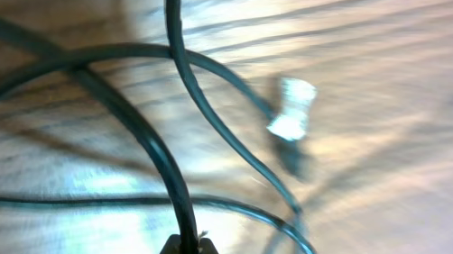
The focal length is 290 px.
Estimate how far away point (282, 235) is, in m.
0.162
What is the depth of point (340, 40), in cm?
12.1
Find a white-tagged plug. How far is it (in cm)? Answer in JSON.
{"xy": [289, 125], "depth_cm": 13.1}
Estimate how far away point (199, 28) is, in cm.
10.1
